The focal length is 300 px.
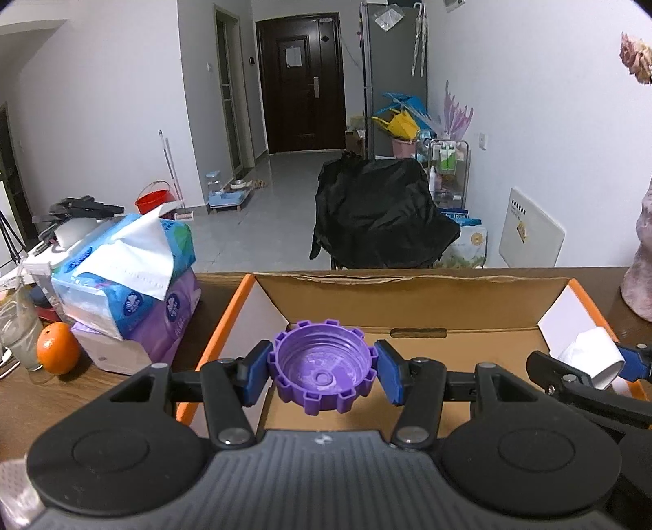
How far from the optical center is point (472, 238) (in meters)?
1.404

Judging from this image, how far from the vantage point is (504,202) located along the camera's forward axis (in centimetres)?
120.5

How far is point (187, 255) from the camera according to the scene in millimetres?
297

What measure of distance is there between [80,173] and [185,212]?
1312mm

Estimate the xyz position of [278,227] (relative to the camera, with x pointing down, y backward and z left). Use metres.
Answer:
(-0.329, -2.216, 0.342)

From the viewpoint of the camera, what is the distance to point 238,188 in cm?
273.4

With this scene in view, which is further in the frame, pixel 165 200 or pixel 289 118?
pixel 289 118

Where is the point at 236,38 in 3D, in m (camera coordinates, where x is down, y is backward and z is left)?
(-2.815, -2.777, 1.065)

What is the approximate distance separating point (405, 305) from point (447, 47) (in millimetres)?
2196

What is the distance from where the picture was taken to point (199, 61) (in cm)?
205.0

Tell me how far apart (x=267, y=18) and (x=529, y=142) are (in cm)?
400.5

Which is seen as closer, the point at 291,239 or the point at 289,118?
the point at 291,239

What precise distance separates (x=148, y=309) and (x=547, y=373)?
29.8 cm

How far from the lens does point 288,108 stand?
3.884 metres

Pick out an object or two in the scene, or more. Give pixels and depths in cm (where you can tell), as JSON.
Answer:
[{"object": "black-draped chair", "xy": [378, 220], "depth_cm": 128.9}, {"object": "purple cap", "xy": [324, 374], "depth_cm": 14.3}, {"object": "glass", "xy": [18, 340]}, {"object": "open cardboard box", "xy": [408, 294], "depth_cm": 27.0}, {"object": "orange", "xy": [57, 352]}]

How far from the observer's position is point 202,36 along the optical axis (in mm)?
2003

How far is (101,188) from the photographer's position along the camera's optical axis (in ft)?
7.568

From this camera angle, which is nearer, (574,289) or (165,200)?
(574,289)
